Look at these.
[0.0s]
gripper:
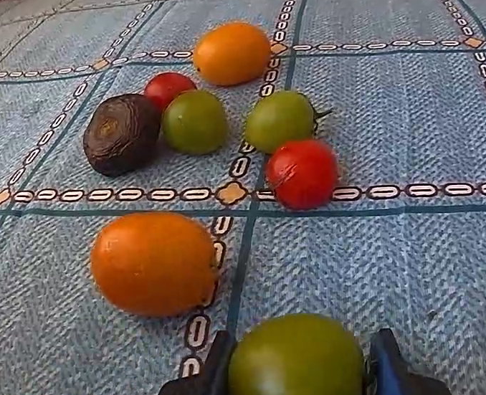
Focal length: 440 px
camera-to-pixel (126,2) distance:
15.2 inches.
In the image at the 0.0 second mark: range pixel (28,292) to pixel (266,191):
4.3 inches.
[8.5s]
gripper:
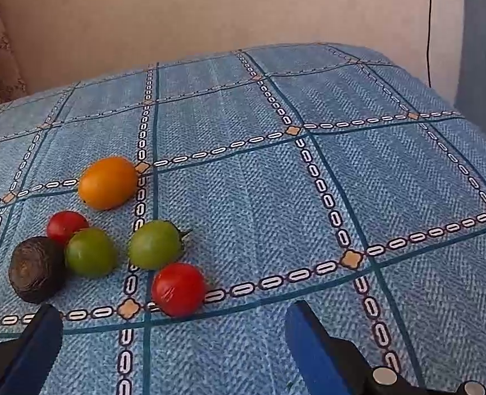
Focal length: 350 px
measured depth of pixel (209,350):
6.1 inches.
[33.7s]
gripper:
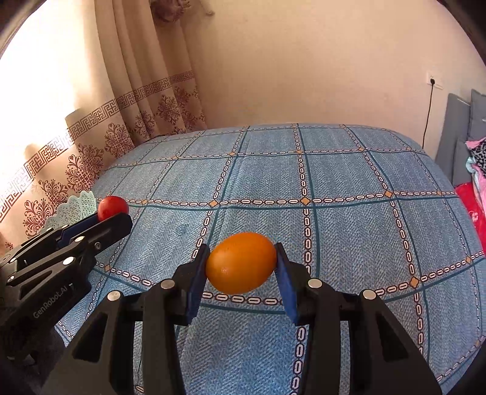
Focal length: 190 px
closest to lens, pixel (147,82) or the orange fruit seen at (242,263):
The orange fruit seen at (242,263).
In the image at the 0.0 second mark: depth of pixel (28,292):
6.5 inches.
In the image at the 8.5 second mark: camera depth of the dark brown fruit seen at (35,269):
6.6 inches.
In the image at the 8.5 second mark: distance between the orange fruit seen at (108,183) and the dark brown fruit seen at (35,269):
3.1 inches.
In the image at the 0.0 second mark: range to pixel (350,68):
9.6 inches.
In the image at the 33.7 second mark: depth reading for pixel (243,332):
5.4 inches.
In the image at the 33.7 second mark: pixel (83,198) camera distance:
10.2 inches.
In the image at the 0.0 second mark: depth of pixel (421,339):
4.9 inches.
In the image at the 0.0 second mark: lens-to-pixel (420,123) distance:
7.8 inches.
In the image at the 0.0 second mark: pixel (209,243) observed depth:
5.6 inches.
